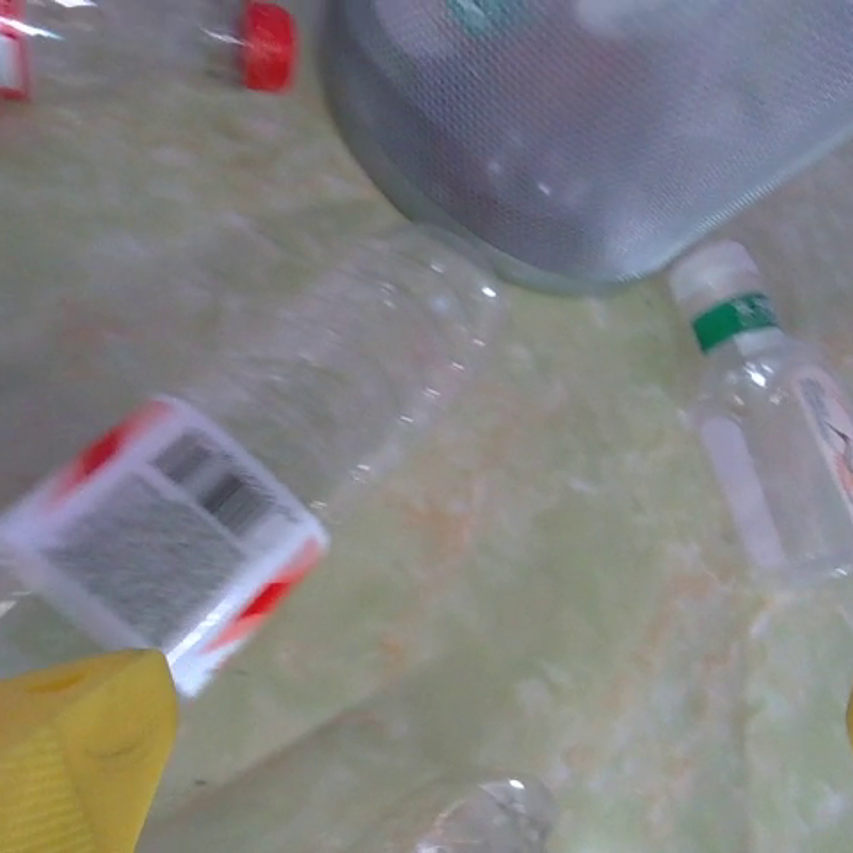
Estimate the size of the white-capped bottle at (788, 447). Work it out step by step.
Real size ≈ 16.4 cm
Endpoints: (710, 245), (838, 575)
Apparent size = √((838 - 710)² + (575 - 245)²) = 354 px
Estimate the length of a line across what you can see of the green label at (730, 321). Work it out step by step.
Real size ≈ 3.8 cm
Endpoints: (695, 335), (771, 306)
Apparent size = √((771 - 695)² + (335 - 306)²) = 81 px
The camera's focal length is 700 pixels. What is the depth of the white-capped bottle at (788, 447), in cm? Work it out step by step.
Distance from the camera = focal length · real size / apparent size = 700 · 16.4 / 354 = 32.4 cm
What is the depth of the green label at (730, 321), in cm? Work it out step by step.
Distance from the camera = focal length · real size / apparent size = 700 · 3.8 / 81 = 32.8 cm
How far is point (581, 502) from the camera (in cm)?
29.5
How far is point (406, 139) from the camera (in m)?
0.28
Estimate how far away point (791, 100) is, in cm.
22.3
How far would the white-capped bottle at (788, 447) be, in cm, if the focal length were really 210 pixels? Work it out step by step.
Distance from the camera = focal length · real size / apparent size = 210 · 16.4 / 354 = 9.7 cm
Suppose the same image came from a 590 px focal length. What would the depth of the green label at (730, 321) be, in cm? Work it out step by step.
Distance from the camera = focal length · real size / apparent size = 590 · 3.8 / 81 = 27.7 cm
